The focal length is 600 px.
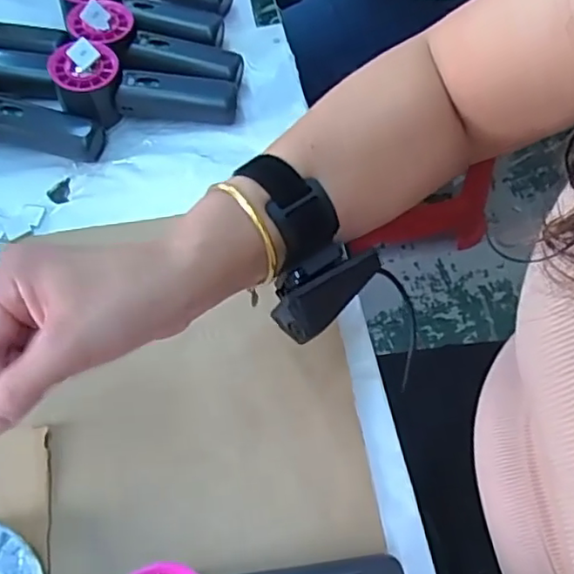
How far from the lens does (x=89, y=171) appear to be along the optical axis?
51.7 centimetres

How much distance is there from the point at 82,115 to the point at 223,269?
0.921 ft

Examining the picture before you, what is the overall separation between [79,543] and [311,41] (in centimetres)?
73.4

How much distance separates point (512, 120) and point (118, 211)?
0.303 m

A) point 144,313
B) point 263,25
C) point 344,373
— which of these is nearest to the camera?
point 144,313

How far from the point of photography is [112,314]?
28.7cm

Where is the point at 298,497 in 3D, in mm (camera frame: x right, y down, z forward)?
(7, 134, 376)

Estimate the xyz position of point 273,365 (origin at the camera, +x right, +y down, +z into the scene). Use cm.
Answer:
(-0.9, 5.4, 41.3)

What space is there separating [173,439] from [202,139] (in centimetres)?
27.0

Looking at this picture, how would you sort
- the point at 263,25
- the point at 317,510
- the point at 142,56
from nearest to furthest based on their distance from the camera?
the point at 317,510 → the point at 142,56 → the point at 263,25

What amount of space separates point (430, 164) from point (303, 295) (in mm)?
113

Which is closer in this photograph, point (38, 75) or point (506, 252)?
point (38, 75)

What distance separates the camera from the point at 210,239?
0.306 m

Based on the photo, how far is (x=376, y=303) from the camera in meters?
1.283

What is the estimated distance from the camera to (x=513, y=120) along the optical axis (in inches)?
13.40

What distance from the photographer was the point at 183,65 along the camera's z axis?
539 millimetres

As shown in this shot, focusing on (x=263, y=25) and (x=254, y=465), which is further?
(x=263, y=25)

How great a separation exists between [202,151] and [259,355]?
0.677 feet

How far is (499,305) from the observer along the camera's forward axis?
50.00 inches

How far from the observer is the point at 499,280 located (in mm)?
1299

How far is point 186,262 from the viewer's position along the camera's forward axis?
300 millimetres

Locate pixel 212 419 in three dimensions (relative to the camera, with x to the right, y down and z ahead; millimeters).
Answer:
(-50, 88, 391)

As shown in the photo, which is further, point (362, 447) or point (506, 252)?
point (506, 252)
